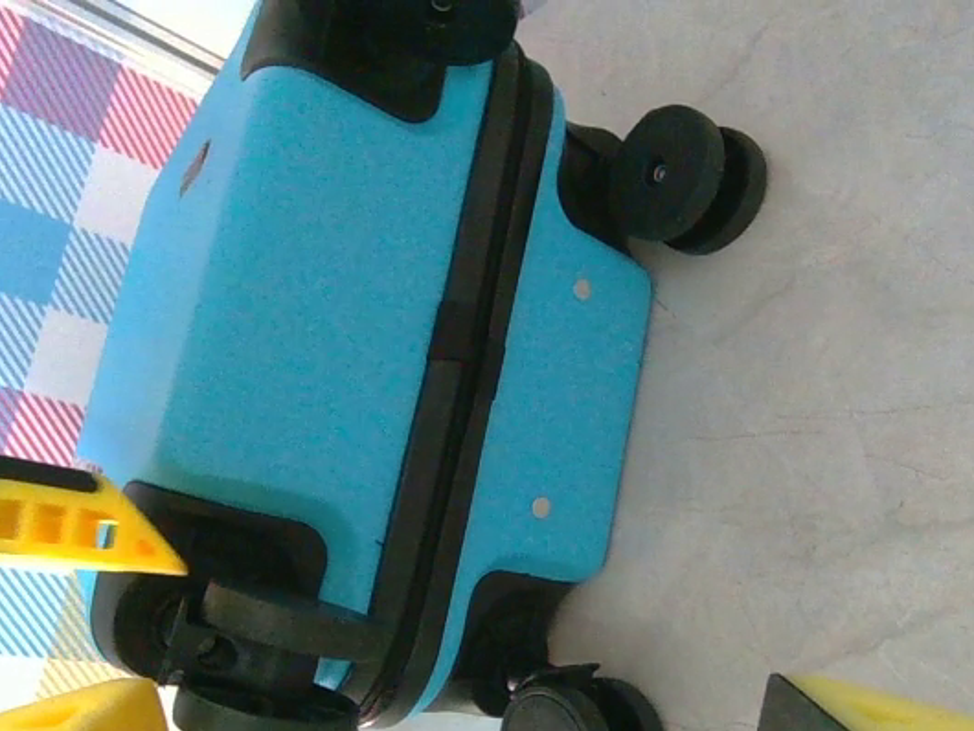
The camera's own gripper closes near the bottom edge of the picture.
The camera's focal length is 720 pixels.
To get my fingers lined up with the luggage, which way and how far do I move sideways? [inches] 1.4 in left
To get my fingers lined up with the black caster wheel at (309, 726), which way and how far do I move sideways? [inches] 1.7 in left
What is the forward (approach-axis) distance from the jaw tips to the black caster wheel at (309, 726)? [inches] Approximately 3.3 in
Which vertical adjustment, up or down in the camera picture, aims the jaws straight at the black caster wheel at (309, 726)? Down
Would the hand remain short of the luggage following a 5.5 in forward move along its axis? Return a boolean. True
